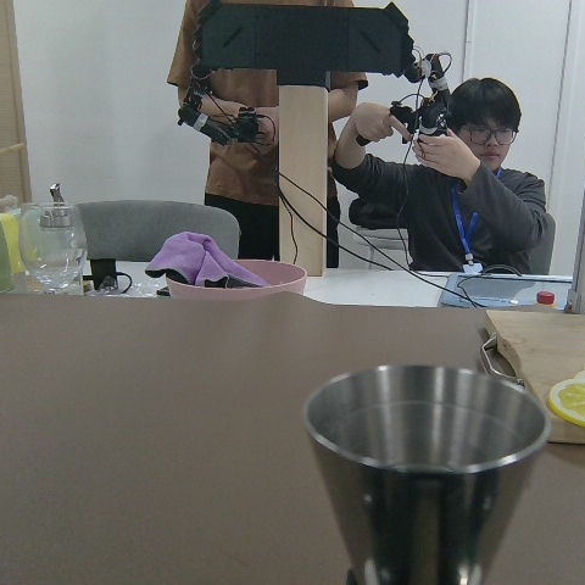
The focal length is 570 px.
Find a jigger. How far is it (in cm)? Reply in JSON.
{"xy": [425, 450], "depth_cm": 14.7}
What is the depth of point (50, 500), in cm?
28.2
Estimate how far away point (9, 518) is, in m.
0.266
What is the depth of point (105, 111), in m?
2.335
